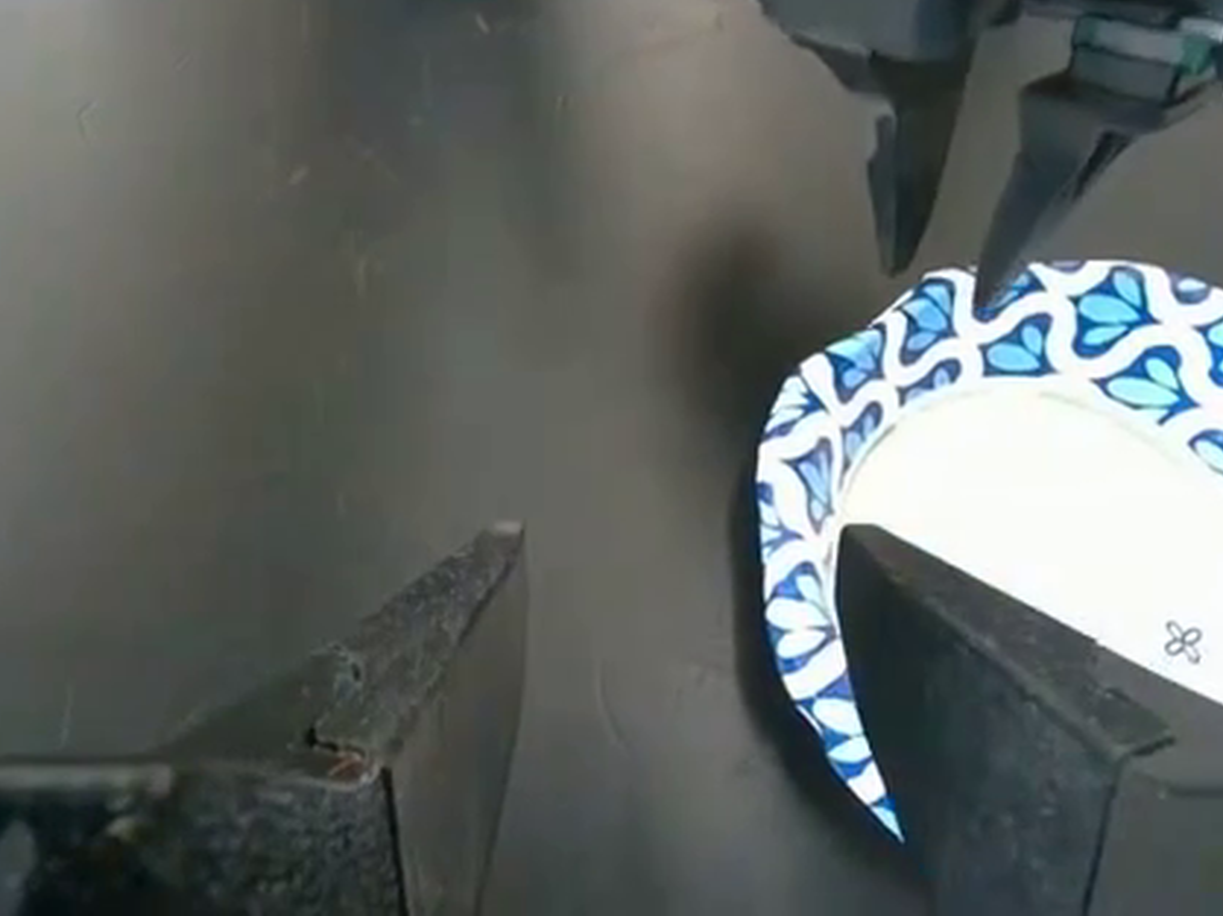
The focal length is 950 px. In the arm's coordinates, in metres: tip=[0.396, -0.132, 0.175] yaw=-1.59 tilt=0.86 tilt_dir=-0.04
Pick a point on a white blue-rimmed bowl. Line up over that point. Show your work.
White blue-rimmed bowl: pixel (1127, 329)
Going straight down, the gripper lands at: (624, 776)
Gap right in the image ≈ 0.159 m
Gap up in the image ≈ 0.127 m
Image right, in the arm's axes = (cos(yaw), sin(yaw)) = (cos(-1.59), sin(-1.59)) = (-0.019, -1.000)
Image up, in the arm's axes = (-sin(yaw), cos(yaw)) = (1.000, -0.019)
Move = gap right × image right + gap up × image up = 0.159 × (-0.019, -1.000) + 0.127 × (1.000, -0.019) = (0.124, -0.161) m
New position = tip + move = (0.396, -0.132) + (0.124, -0.161) = (0.520, -0.293) m
Distance to move = √(0.124² + (-0.161)²) = 0.203 m
Already lined up (within 0.02 m)? 0.203 ≥ 0.02, so no
